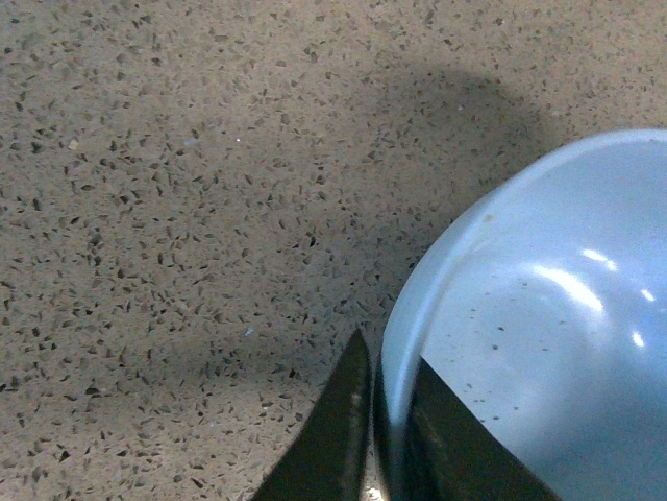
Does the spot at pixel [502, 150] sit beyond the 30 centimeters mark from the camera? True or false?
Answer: false
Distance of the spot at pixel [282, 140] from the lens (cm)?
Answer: 12.7 centimeters
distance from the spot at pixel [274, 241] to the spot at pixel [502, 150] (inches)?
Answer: 3.6 inches
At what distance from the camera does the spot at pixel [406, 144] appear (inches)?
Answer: 5.5 inches
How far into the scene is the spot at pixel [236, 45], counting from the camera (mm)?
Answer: 125 millimeters
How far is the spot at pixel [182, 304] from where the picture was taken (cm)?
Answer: 11.5 centimeters
